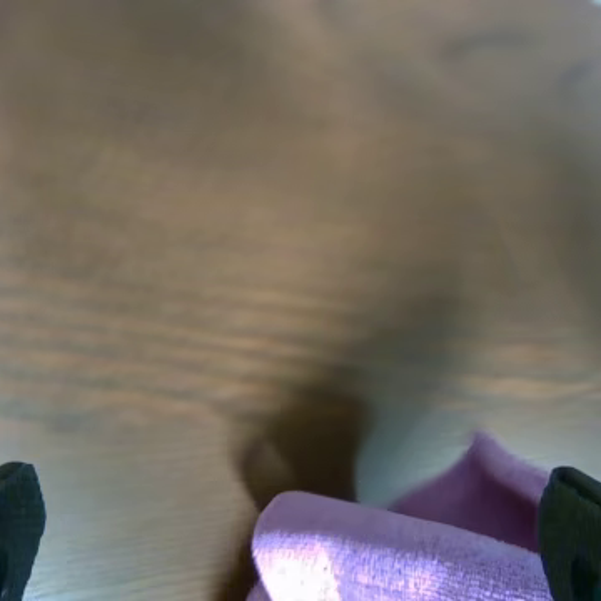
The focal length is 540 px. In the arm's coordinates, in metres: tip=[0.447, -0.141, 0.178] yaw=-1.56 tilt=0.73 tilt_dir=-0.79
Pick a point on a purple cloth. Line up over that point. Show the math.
Purple cloth: at (444, 548)
Where the gripper would land: (68, 380)
Gap right in the image ~ 0.105 m
Gap up in the image ~ -0.053 m
Image right, in the arm's axes = (cos(yaw), sin(yaw)) = (cos(-1.56), sin(-1.56)) = (0.011, -1.000)
Image up, in the arm's axes = (-sin(yaw), cos(yaw)) = (1.000, 0.011)
Move = gap right * image right + gap up * image up = 0.105 * (0.011, -1.000) + (-0.053) * (1.000, 0.011) = (-0.052, -0.106) m
New position = tip + move = (0.447, -0.141) + (-0.052, -0.106) = (0.395, -0.247) m
Length of the move = sqrt((-0.052)**2 + (-0.106)**2) = 0.118 m
Lined up already (within 0.02 m)? 0.118 >= 0.02, so no
